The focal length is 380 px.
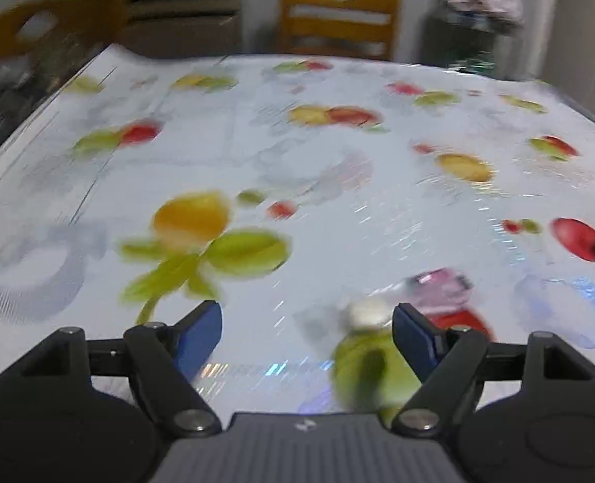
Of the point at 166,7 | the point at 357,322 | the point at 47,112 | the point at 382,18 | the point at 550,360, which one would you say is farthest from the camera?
the point at 382,18

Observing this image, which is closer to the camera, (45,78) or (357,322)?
(357,322)

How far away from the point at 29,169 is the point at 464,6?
1358mm

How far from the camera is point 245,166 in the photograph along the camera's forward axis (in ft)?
0.970

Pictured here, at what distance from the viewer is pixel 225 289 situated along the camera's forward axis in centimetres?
19.7

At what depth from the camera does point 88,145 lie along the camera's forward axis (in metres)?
0.317

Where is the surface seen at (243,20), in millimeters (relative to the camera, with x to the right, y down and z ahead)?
(-204, -814, 1230)

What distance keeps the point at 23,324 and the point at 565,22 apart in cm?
292.7

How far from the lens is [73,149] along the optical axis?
0.311 meters

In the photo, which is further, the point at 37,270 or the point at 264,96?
the point at 264,96

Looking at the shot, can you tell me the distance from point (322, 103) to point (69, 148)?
0.918 feet

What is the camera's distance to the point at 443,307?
192 millimetres

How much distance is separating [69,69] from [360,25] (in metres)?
1.021

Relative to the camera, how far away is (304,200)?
26.4cm

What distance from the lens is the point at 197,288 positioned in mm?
196

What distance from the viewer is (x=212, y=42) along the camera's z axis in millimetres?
950

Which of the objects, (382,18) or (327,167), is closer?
(327,167)

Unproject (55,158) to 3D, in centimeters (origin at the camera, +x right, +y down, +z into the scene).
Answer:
(-22.6, -7.4, 29.8)

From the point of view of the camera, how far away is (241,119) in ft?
1.216

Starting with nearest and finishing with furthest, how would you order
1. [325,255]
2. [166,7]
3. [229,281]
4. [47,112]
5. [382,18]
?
[229,281], [325,255], [47,112], [166,7], [382,18]

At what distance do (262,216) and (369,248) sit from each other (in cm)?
7.2

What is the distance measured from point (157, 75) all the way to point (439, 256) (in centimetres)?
47.1

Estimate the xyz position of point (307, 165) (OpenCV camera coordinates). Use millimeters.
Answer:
(8, -61, 301)
